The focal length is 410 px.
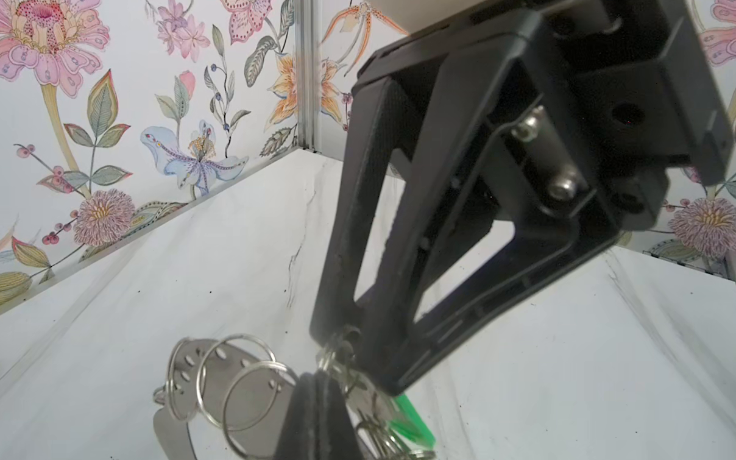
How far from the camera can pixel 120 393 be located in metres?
0.388

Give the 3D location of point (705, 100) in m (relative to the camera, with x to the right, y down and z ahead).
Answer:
(0.083, -0.031, 0.110)

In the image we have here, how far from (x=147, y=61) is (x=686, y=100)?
24.43 inches

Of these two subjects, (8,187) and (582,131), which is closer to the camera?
(582,131)

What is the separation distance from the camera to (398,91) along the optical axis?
133 mm

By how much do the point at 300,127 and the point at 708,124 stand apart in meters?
0.851

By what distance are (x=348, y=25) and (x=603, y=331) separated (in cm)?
62.0

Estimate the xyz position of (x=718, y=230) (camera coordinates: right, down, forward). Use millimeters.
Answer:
(486, -8, 648)

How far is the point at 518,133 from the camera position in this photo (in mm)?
108

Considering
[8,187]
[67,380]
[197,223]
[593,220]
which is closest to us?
[593,220]

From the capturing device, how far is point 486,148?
0.103m

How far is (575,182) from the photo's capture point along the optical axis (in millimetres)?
118

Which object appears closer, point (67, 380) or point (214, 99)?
point (67, 380)

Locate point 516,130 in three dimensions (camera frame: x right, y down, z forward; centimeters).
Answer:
(3.7, -2.5, 10.7)

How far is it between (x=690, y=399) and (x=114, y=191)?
70.9 cm

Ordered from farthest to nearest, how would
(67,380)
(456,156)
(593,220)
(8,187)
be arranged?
1. (8,187)
2. (67,380)
3. (593,220)
4. (456,156)

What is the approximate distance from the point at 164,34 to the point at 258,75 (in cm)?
21.5

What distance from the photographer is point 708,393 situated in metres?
0.455

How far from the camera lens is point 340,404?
8.7 centimetres

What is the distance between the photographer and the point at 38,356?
40.9 cm

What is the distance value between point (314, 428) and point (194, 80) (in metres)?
0.660

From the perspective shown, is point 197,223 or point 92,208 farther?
point 197,223

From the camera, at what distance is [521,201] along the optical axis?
122mm
